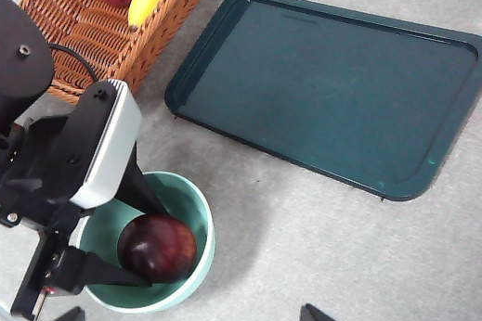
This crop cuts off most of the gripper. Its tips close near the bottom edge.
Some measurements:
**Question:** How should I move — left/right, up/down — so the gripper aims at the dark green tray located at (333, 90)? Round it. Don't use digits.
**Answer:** Thirteen centimetres to the right / four centimetres up

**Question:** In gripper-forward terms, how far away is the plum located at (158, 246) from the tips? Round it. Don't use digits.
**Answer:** Eighteen centimetres

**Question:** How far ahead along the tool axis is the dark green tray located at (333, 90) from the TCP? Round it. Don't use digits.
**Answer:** Thirty centimetres

